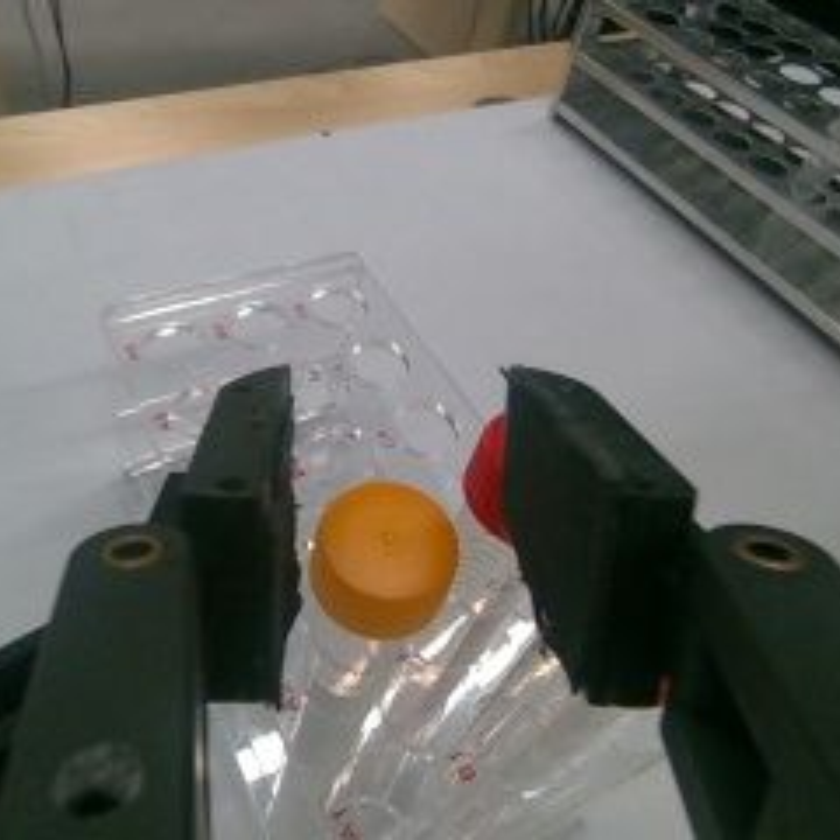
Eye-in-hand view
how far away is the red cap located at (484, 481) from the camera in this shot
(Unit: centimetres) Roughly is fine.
10 cm

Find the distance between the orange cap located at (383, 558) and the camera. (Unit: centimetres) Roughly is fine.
11 cm

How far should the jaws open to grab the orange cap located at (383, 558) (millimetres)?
19 mm

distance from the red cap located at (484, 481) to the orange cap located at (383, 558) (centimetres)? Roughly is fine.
2 cm

